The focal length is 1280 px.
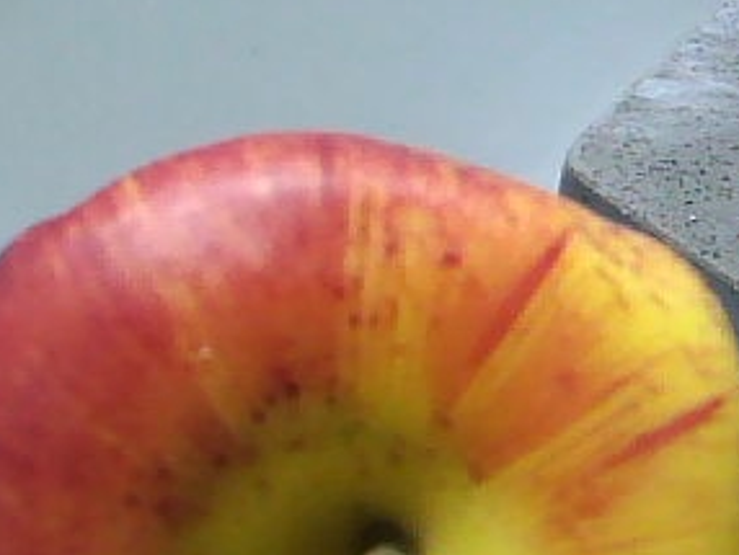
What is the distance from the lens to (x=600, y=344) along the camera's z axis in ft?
0.291

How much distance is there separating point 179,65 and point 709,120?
1.197 metres

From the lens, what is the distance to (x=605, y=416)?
0.287 feet

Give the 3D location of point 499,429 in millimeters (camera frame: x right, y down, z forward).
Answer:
(9, 10, 87)

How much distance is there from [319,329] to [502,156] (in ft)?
4.644

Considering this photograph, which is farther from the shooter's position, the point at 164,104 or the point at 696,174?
the point at 164,104

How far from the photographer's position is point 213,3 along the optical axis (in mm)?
1616

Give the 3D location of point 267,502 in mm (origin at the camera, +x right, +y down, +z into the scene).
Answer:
(-7, 15, 88)

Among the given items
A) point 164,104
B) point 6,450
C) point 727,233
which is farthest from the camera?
point 164,104

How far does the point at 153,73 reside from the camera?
155.7 centimetres

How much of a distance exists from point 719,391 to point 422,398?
0.021 m

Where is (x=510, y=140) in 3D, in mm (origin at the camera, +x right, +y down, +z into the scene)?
(168, -162, 1505)

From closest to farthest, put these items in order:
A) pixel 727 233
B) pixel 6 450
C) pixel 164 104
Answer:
pixel 6 450
pixel 727 233
pixel 164 104

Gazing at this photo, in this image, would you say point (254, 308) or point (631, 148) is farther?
point (631, 148)

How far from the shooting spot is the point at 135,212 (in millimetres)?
89

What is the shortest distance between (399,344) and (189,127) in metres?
1.444

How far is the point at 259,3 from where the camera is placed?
1.616m

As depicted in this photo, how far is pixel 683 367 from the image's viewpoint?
90 millimetres

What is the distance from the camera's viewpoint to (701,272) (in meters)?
0.390

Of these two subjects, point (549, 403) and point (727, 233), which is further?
point (727, 233)

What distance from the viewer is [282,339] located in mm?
86
